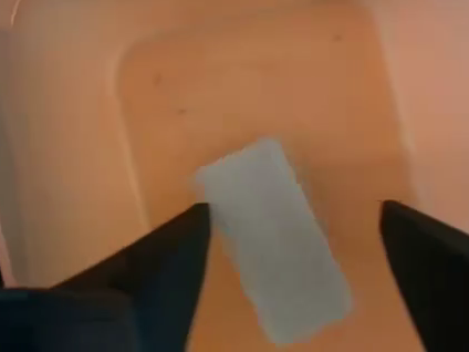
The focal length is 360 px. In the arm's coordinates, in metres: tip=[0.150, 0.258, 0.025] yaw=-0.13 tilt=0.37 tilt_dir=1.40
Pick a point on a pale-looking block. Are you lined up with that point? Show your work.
Pale-looking block: pixel (274, 235)
Where the gripper would land: (289, 212)
Gap right in the image ≈ -0.006 m
Gap up in the image ≈ -0.008 m
Image right, in the arm's axes = (cos(yaw), sin(yaw)) = (cos(-0.13), sin(-0.13)) = (0.992, -0.130)
Image up, in the arm's axes = (-sin(yaw), cos(yaw)) = (0.130, 0.992)
Move = gap right × image right + gap up × image up = -0.006 × (0.992, -0.130) + (-0.008) × (0.130, 0.992) = (-0.007, -0.007) m
New position = tip + move = (0.150, 0.258) + (-0.007, -0.007) = (0.143, 0.251) m
Length of the move = √((-0.007)² + (-0.007)²) = 0.010 m
Lined up (within 0.02 m)? 0.010 < 0.02, so yes
